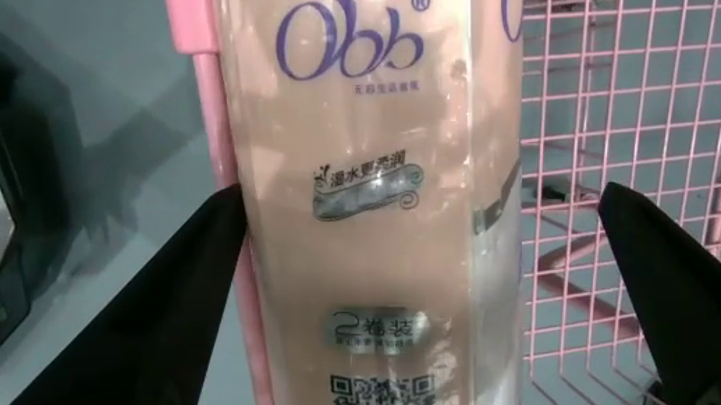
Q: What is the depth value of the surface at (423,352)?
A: 11.0 cm.
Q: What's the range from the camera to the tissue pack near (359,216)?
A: 10.0 cm.
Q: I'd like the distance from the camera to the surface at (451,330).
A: 10.8 cm.
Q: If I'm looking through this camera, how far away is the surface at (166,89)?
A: 78.2 cm.
